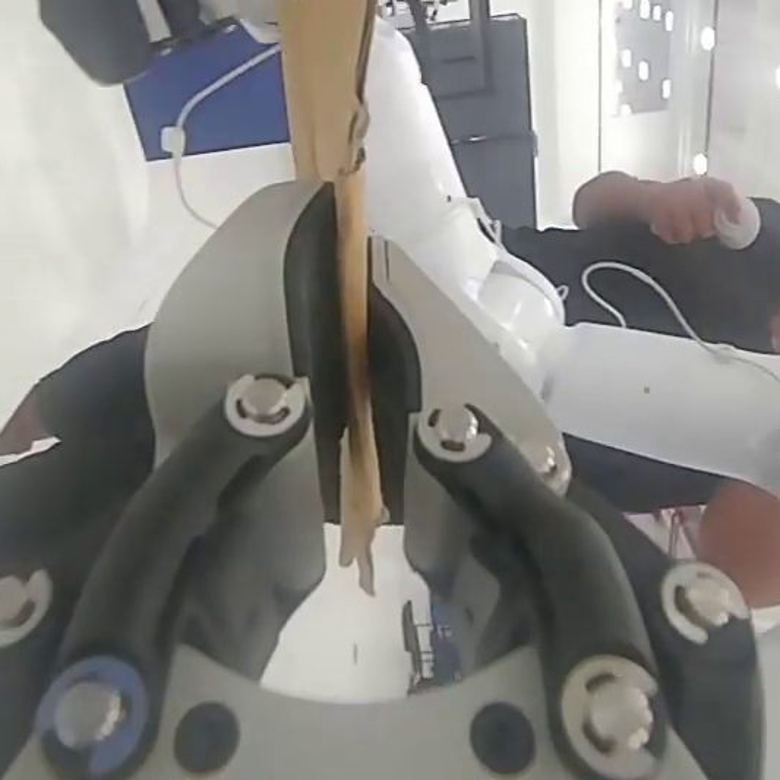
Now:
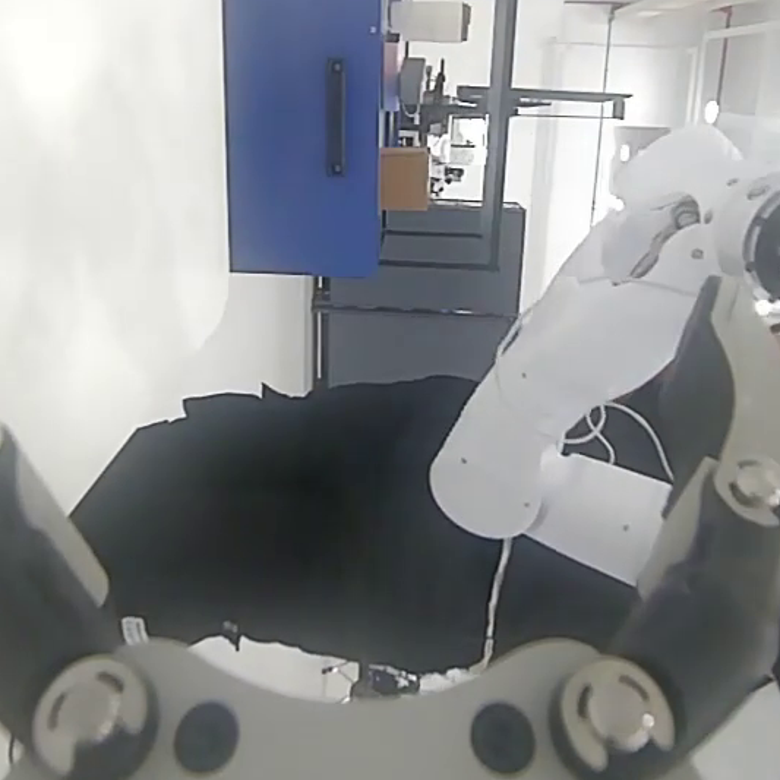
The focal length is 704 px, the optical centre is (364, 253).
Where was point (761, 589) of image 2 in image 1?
on the gripper
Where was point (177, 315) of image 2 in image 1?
[66, 236]
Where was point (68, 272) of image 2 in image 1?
out of view
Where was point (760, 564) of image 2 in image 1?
on the gripper
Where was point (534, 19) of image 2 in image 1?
out of view
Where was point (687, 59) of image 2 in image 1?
out of view
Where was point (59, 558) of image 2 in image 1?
on the gripper
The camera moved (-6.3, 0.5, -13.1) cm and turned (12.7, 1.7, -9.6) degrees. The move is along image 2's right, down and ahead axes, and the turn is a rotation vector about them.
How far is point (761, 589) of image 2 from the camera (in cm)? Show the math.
Same point in image 1: it moves with the camera, so can't triangulate
Estimated depth ≈ 6.9 cm
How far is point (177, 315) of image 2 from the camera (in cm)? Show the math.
Same point in image 1: (66, 236)
Lens distortion: small
Corrected for the turn = (66, 236) rotated by (-12.7, -1.7, 9.6) degrees = (31, 341)
Parallax in x = 31 - 177 = -146 px
Pixels from centre = 31 - 364 = -333 px
Depth = (focal length × move right - pixels from centre × move ahead) / parallax = (704 × (-6.3) - (-333) × (-13.1)) / (-146) = (-4435.2 - 4362.3) / (-146) = -8797.5 / (-146) = 60.3 cm
